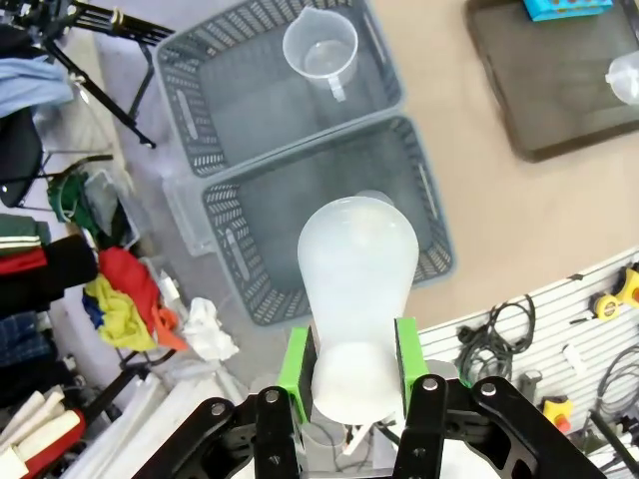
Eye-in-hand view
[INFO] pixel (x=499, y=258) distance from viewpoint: 22 inches
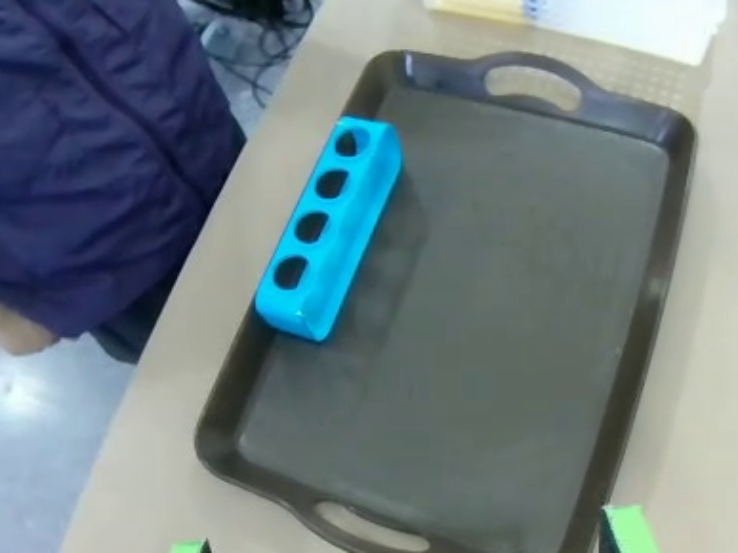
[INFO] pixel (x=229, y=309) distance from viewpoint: 22 inches
